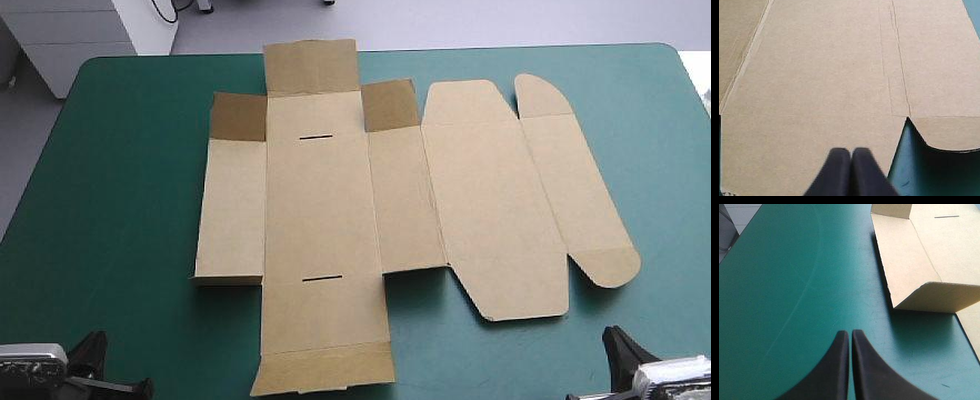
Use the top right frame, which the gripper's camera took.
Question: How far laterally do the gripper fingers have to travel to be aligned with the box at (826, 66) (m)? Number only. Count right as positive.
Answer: -0.026

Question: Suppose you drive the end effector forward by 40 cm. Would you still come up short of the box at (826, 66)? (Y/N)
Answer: N.

